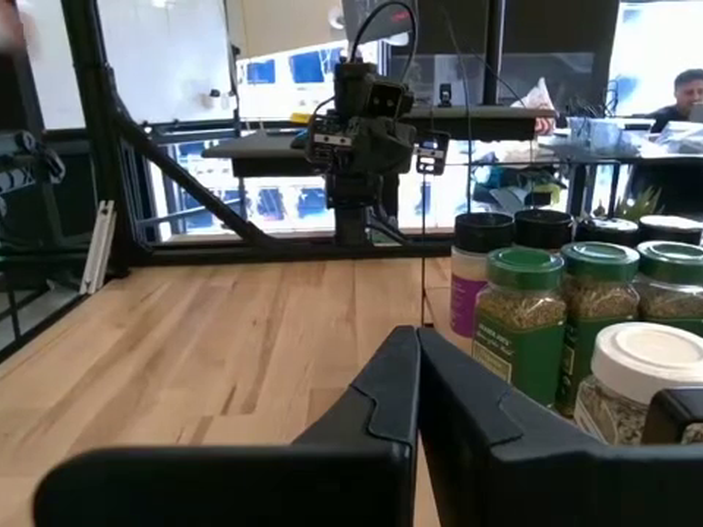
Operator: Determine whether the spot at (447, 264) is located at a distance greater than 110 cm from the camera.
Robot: No
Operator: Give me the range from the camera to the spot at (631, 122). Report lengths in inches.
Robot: ~96.5 in
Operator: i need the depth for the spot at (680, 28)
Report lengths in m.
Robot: ~3.191 m
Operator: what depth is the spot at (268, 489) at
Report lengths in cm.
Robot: ~3.6 cm
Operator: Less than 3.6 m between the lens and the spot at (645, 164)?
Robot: Yes
